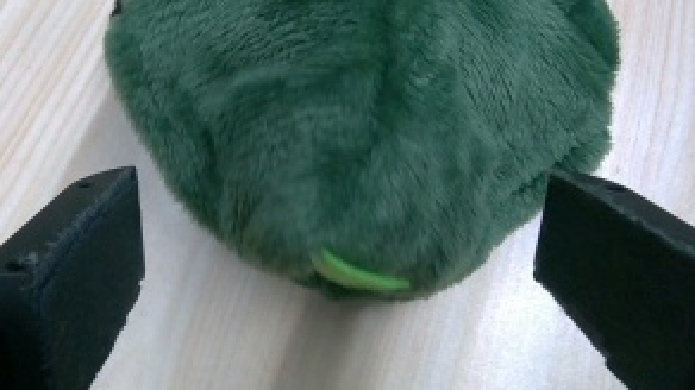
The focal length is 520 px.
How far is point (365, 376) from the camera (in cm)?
16.8
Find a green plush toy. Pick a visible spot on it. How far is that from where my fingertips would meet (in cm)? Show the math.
Where the fingertips would meet: at (339, 198), depth ≈ 11.4 cm
Green plush toy: at (362, 34), depth ≈ 12.5 cm
Forward = object depth - fingertip depth = 12.5 - 11.4 = 1.1 cm
Right of the fingertips ≈ 0.7 cm
Down from the fingertips ≈ -3.9 cm
Total distance = √(forward² + right² + down²) = √(1.1² + 0.7² + (-3.9)²) = 4.1 cm
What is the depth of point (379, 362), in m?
0.170
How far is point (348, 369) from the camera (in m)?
0.169
